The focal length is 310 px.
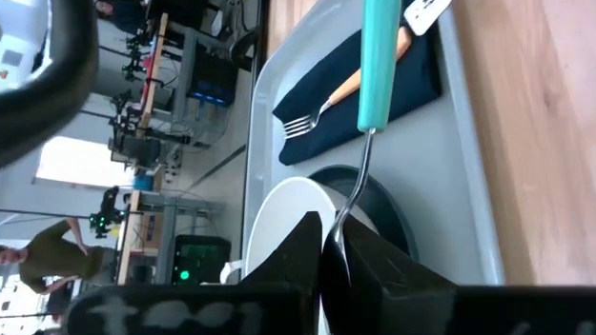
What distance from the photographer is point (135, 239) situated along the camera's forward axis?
304.9 cm

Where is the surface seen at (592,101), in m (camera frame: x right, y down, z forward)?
(0.158, -0.035, 0.162)

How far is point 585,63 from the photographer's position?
167 mm

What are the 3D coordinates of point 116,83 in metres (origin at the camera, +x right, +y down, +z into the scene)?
(-2.154, -1.003, 3.693)

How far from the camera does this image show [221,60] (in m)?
3.44

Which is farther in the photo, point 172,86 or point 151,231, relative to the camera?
point 172,86

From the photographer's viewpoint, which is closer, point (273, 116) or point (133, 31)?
point (273, 116)

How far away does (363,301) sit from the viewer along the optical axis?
6.8cm

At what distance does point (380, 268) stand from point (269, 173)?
1.341 feet

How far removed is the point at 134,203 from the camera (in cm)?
329.2

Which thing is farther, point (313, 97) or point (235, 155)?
point (235, 155)

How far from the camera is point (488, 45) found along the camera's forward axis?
8.53 inches

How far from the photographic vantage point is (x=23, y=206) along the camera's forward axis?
144.23 inches

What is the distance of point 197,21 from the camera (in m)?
3.88

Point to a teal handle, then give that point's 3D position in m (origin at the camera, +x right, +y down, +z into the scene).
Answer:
(379, 64), at (0.022, -0.028, 0.084)

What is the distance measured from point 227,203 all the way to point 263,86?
8.825 ft

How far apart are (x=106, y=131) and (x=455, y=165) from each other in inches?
182.16

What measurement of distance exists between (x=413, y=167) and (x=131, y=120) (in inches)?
153.59
